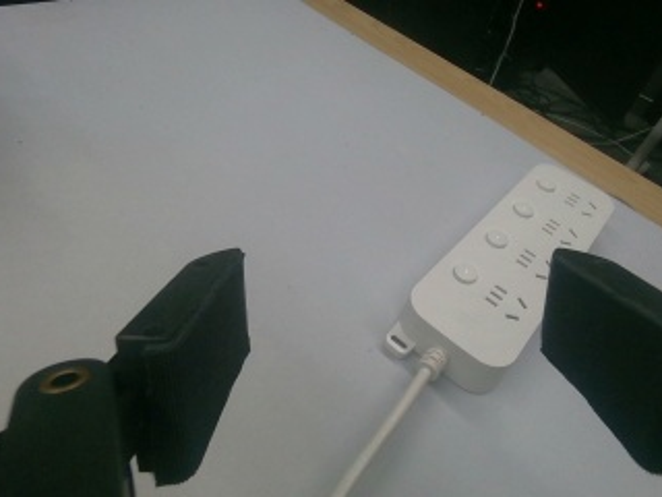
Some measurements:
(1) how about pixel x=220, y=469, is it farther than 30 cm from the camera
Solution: Nope.
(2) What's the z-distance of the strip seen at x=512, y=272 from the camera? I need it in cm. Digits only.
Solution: 27.2
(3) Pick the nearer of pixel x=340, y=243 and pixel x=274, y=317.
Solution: pixel x=274, y=317
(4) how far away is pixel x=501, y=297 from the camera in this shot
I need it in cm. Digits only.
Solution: 25.8
